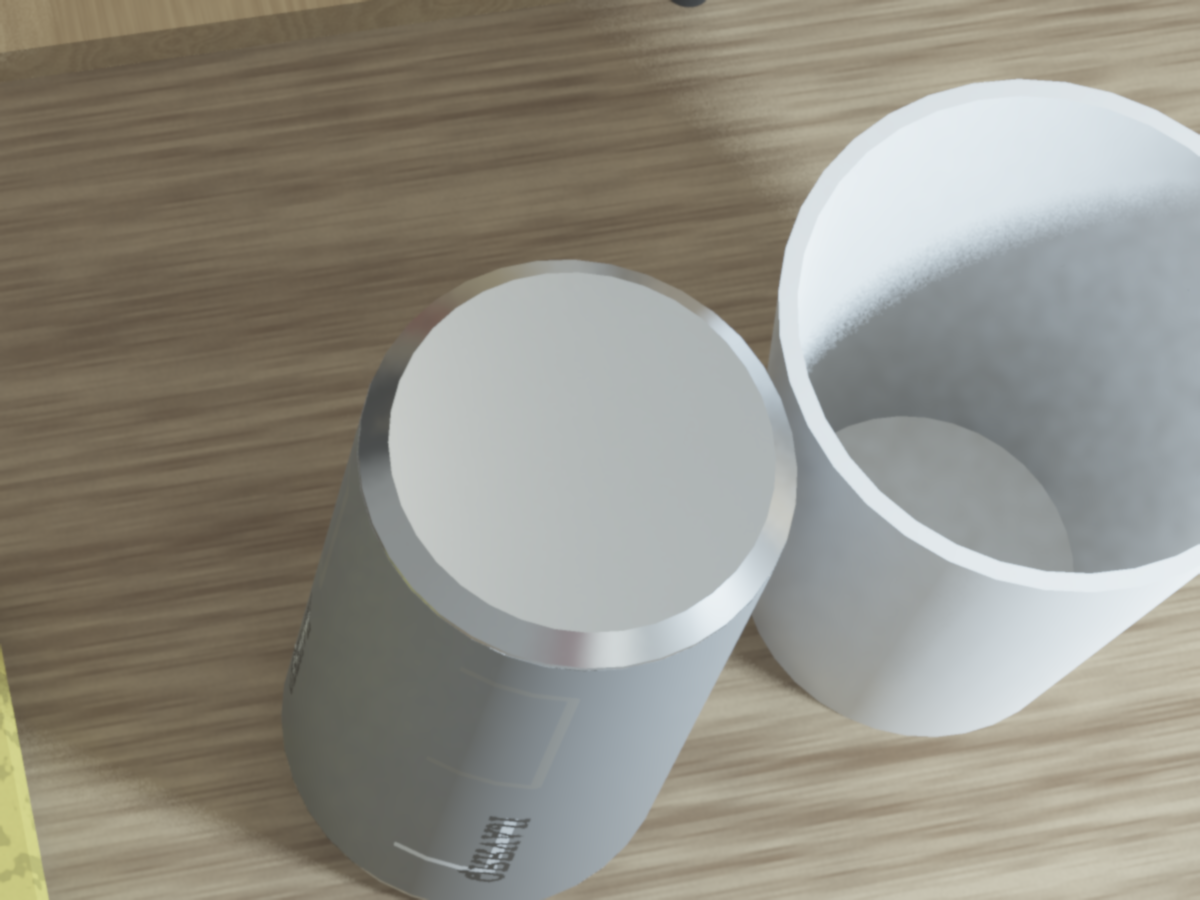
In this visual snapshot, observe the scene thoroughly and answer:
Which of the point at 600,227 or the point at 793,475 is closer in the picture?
the point at 793,475

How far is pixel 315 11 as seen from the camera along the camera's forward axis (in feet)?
2.836

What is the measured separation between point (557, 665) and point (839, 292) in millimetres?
123

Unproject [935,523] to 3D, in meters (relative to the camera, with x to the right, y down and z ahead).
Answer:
(0.059, 0.013, 0.851)

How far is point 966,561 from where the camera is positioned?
741 mm

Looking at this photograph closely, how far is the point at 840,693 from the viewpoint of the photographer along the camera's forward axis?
828mm

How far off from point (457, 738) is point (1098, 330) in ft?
0.485

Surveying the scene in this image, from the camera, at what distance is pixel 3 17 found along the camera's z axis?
85.2 cm

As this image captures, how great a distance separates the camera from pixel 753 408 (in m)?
0.723

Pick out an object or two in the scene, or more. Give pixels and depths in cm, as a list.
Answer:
- cup (986,401): 85.1 cm

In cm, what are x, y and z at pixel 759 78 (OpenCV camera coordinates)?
(2.9, -6.8, 88.6)

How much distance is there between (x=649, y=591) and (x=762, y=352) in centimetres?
16.1

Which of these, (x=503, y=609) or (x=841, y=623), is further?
(x=841, y=623)

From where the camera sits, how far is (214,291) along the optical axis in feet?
2.793

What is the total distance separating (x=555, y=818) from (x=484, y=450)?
82mm

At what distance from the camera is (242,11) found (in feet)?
2.823

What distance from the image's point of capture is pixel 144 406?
0.841 metres

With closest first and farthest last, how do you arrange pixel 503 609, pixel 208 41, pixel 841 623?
pixel 503 609 → pixel 841 623 → pixel 208 41
